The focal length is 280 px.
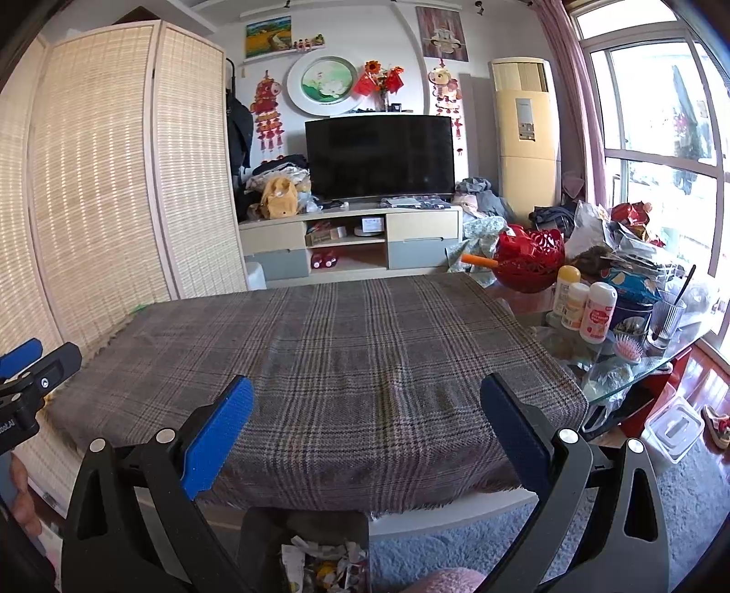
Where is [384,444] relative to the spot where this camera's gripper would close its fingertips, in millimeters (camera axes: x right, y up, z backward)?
(20, -120, -148)

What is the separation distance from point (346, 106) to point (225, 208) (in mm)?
1338

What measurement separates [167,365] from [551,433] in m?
0.56

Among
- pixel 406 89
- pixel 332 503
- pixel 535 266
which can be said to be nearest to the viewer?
pixel 332 503

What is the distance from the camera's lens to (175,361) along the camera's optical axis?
1.421 feet

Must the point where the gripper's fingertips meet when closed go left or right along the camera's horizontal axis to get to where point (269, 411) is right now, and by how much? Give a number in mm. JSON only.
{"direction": "left", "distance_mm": 125}

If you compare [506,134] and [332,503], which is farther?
[506,134]

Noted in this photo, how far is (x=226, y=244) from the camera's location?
1137mm

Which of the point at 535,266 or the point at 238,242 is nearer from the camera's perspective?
the point at 535,266

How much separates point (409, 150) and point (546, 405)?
1960 mm

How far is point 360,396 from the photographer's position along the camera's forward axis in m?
0.35

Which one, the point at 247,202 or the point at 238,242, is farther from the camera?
the point at 247,202

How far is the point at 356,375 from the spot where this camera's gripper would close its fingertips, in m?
0.27

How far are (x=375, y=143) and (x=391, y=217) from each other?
0.66 meters

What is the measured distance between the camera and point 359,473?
265 mm

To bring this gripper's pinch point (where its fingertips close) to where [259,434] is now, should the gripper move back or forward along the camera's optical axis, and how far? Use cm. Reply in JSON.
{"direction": "forward", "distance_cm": 16.4}

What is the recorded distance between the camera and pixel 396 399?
34.1cm

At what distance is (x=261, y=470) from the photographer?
260 mm

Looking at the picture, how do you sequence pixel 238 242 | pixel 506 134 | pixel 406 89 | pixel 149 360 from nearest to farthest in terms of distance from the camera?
pixel 149 360 → pixel 238 242 → pixel 506 134 → pixel 406 89

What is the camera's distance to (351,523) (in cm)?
30.6

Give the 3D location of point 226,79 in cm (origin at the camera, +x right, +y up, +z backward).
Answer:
(-110.0, 176.4, -151.1)

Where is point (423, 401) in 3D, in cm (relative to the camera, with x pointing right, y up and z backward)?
(7.4, -12.7, -33.2)

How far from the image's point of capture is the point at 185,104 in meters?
0.71

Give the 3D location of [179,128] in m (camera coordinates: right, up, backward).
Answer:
(-0.684, 0.633, -0.719)

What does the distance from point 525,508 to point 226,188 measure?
154.6 centimetres

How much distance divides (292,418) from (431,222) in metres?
1.53

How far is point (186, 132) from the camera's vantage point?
766 mm
